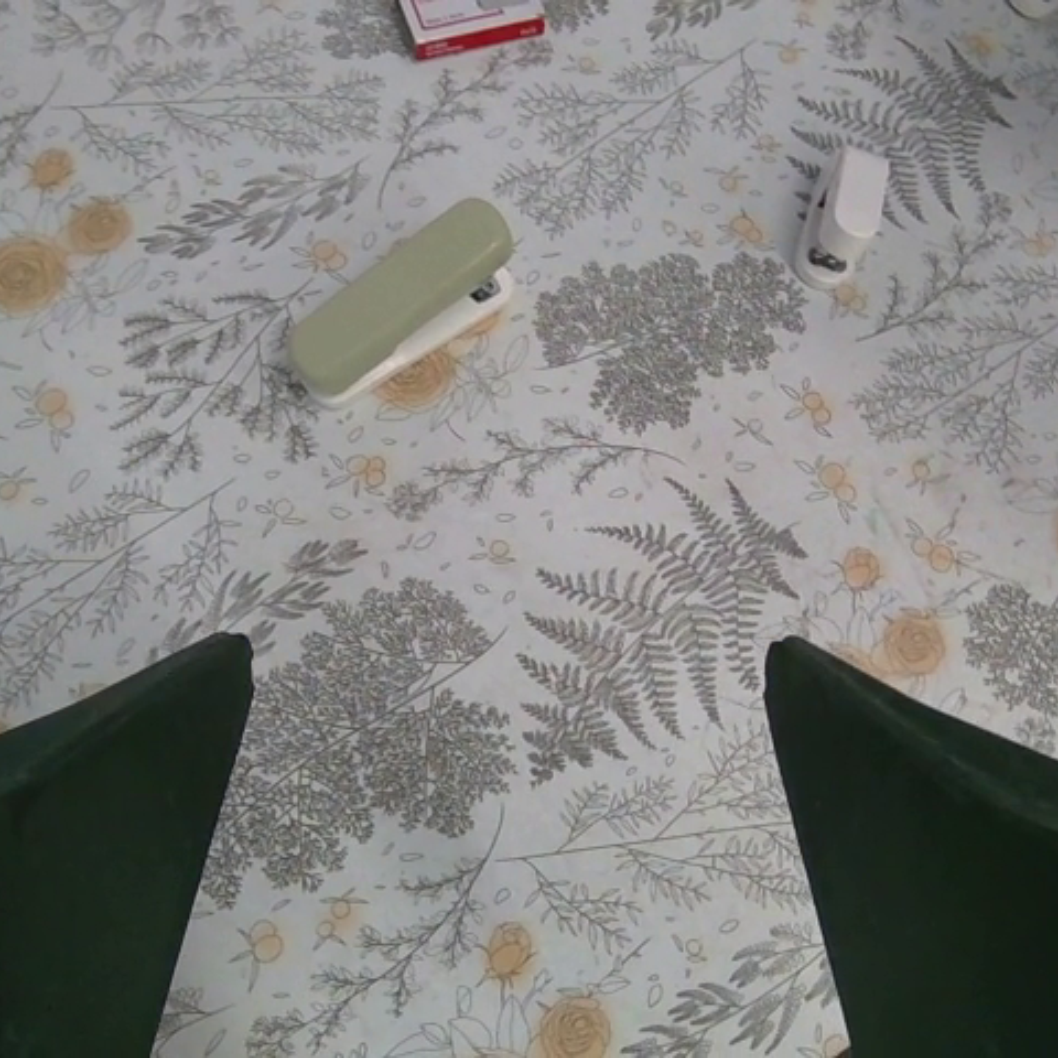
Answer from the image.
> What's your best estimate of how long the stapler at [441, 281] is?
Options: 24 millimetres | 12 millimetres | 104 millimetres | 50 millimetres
104 millimetres
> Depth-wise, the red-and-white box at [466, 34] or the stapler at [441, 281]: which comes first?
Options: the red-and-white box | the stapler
the stapler
